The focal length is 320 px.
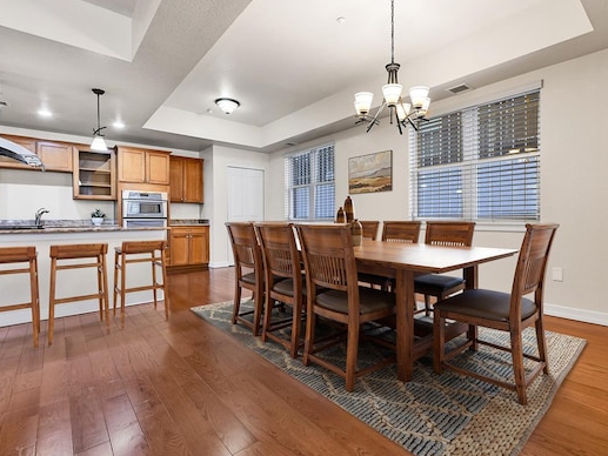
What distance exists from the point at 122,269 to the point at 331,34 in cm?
299

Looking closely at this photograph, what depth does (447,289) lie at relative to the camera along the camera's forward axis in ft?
7.45

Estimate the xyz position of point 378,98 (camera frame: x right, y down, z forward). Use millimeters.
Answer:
(945, -1641, 3973)

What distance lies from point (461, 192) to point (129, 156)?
5.19 metres

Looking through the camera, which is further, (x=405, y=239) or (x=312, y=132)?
(x=312, y=132)

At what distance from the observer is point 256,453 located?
1.40m

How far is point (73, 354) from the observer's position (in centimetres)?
248

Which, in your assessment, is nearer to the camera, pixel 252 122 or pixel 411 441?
pixel 411 441

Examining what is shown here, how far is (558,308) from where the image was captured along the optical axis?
2.93 meters

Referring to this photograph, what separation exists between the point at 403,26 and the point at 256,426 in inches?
131

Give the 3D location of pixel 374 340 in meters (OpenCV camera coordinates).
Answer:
(0.50, 0.79, 2.26)

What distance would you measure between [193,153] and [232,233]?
451cm

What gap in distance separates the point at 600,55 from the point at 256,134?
510 centimetres

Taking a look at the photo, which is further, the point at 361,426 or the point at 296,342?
the point at 296,342

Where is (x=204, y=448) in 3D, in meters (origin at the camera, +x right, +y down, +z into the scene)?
(-0.42, 0.94, 1.44)

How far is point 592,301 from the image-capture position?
8.93 feet

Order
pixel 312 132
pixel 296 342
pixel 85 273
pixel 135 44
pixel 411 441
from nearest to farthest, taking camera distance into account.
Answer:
1. pixel 411 441
2. pixel 296 342
3. pixel 135 44
4. pixel 85 273
5. pixel 312 132

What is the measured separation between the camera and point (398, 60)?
359cm

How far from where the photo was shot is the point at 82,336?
2.83m

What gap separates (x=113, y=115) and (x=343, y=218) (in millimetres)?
3927

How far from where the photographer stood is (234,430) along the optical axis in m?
1.54

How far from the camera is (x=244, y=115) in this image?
5.65m

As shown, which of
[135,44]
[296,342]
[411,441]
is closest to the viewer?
[411,441]
